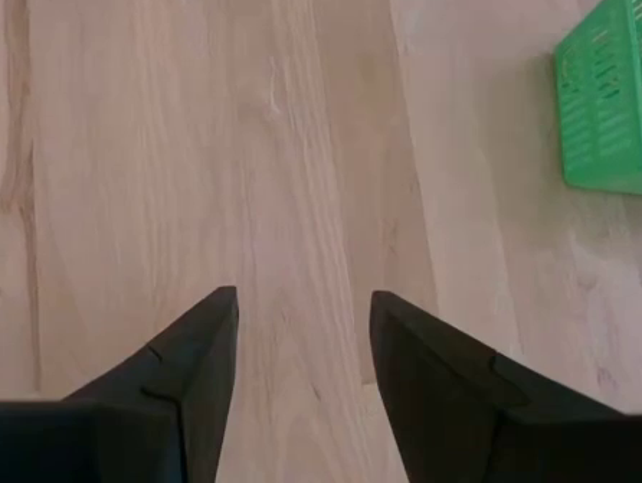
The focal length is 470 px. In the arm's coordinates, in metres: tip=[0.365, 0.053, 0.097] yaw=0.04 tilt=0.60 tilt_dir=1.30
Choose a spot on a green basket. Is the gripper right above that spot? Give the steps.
Green basket: pixel (634, 41)
Where the gripper would land: (240, 315)
Gap right in the picture ~ 0.184 m
Gap up in the picture ~ 0.132 m
Picture right, in the arm's axes = (cos(yaw), sin(yaw)) = (cos(0.04), sin(0.04)) = (0.999, 0.040)
Picture up, in the arm's axes = (-sin(yaw), cos(yaw)) = (-0.040, 0.999)
Move = gap right * picture right + gap up * picture up = 0.184 * (0.999, 0.040) + 0.132 * (-0.040, 0.999) = (0.179, 0.139) m
New position = tip + move = (0.365, 0.053) + (0.179, 0.139) = (0.544, 0.192) m
Distance to move = sqrt(0.179**2 + 0.139**2) = 0.227 m
Lined up (within 0.02 m)? 0.227 >= 0.02, so no
